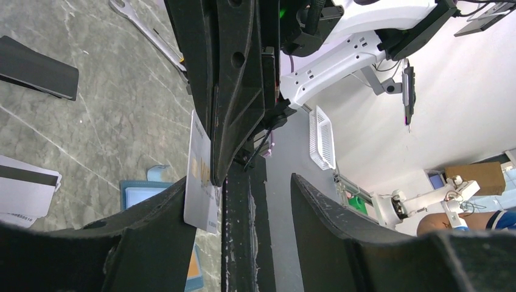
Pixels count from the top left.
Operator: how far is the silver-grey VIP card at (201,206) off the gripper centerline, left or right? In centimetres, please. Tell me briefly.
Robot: Should be 2.4 cm to the left.
